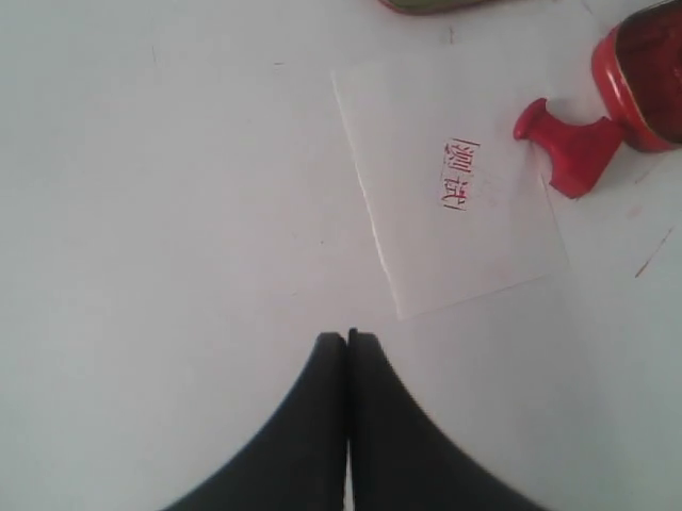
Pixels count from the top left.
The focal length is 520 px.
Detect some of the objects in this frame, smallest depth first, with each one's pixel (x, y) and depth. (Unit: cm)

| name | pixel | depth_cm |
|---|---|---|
| white paper | [459, 210] | 29.0 |
| red stamp | [458, 160] | 29.4 |
| red container | [637, 67] | 31.1 |

